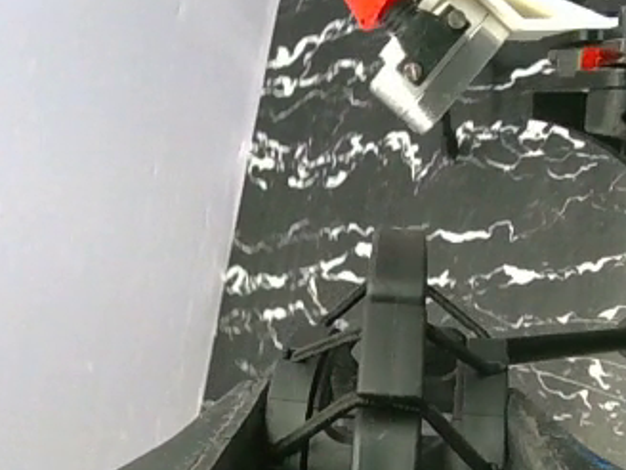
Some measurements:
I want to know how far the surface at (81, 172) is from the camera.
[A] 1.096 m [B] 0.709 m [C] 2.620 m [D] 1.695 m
[B] 0.709 m
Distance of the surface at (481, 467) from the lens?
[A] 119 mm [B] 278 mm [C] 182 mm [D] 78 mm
[A] 119 mm
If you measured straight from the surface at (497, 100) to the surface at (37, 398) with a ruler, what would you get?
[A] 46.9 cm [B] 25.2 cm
[A] 46.9 cm
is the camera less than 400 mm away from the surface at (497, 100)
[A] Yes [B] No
[B] No
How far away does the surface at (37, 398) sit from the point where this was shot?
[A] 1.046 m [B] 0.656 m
[B] 0.656 m
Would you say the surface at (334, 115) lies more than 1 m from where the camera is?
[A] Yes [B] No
[B] No
